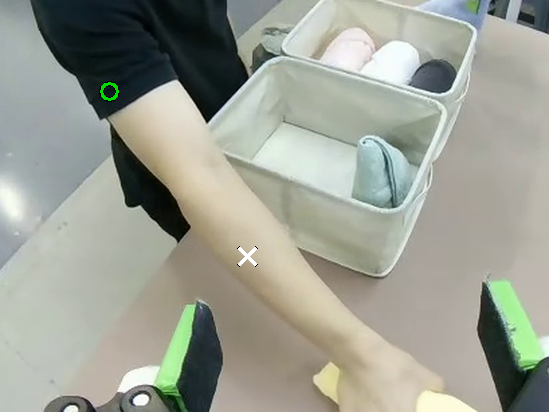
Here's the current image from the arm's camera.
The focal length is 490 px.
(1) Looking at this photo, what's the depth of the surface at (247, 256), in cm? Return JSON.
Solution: {"estimate_cm": 48.4}
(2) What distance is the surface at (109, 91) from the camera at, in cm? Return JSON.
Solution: {"estimate_cm": 48.6}
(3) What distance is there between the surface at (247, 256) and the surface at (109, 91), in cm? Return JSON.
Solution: {"estimate_cm": 22.5}
